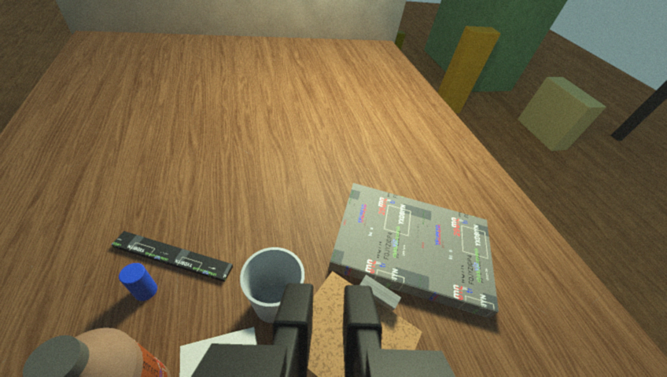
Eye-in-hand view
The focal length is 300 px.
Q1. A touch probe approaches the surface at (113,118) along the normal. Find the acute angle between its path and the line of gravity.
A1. 0 degrees

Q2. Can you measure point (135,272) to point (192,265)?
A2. 69 mm

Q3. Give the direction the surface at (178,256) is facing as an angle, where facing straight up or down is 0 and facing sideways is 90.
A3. 0 degrees

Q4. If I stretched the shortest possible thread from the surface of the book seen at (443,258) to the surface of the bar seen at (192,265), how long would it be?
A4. 132 mm

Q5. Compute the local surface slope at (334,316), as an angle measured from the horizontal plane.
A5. 0 degrees

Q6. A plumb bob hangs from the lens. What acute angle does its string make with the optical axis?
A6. 43 degrees

